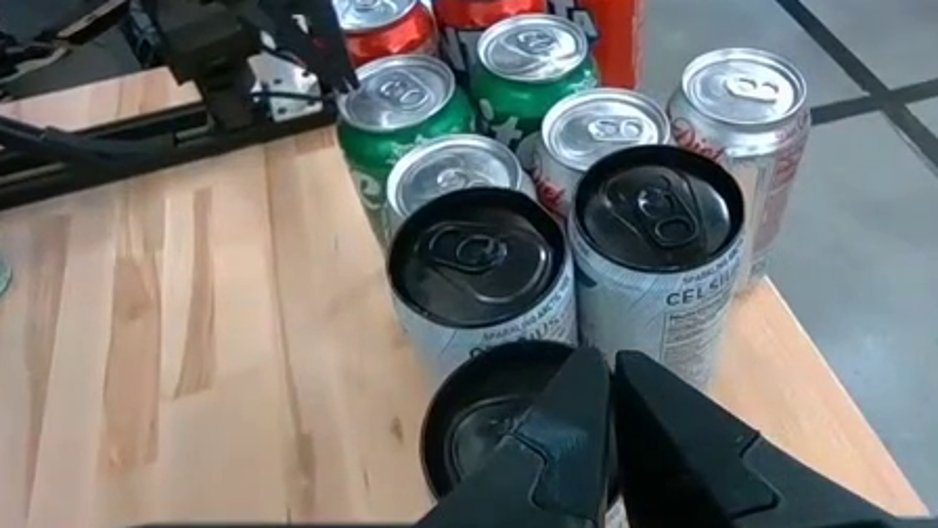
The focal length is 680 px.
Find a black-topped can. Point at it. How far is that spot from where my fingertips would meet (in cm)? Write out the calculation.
Where the fingertips would meet: pixel (622, 385), depth ~ 10.9 cm
Black-topped can: pixel (656, 212), depth ~ 21.2 cm
Forward = object depth - fingertip depth = 21.2 - 10.9 = 10.3 cm
Right of the fingertips ~ 2.0 cm
Down from the fingertips ~ -3.6 cm
Total distance = sqrt(forward**2 + right**2 + down**2) = sqrt(10.3**2 + 2.0**2 + (-3.6)**2) = 11.1 cm
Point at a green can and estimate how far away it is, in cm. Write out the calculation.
Position in the image: (409, 107)
Opposite edges: (354, 176), (444, 66)
Apparent span = sqrt((444 - 354)**2 + (176 - 66)**2) = 142 px
Physical span ~ 6.6 cm
Depth = focal length * physical span / apparent span = 680 * 6.6 / 142 = 31.6 cm
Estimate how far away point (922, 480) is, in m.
1.263
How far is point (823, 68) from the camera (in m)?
2.049
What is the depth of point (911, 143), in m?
1.830
